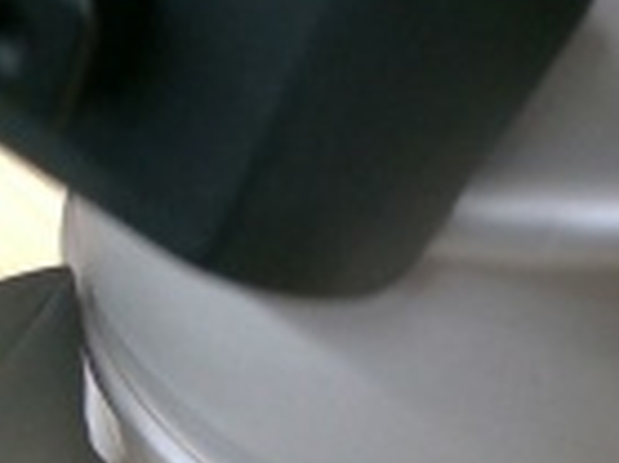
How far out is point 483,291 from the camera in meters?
0.06

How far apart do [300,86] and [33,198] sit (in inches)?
20.49

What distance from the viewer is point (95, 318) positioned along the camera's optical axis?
0.08 metres

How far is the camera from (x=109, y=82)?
52 millimetres

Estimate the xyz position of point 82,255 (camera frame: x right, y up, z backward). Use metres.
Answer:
(-0.019, -0.002, -0.085)

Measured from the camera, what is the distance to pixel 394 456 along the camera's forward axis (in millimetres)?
66

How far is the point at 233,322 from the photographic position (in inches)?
2.56

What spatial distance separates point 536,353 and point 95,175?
1.12 inches

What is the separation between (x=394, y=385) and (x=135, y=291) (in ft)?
0.07

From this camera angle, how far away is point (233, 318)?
6.5 centimetres

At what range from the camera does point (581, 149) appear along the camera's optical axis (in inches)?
1.98

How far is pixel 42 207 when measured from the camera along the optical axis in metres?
0.54

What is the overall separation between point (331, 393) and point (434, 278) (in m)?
0.01

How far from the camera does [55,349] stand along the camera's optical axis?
8.5 centimetres

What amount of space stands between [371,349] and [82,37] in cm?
2.6

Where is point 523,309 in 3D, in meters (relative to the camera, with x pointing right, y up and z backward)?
(0.013, -0.005, -0.057)

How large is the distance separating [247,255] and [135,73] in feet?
0.04

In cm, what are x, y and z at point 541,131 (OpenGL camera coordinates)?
(1.2, 0.5, -5.0)
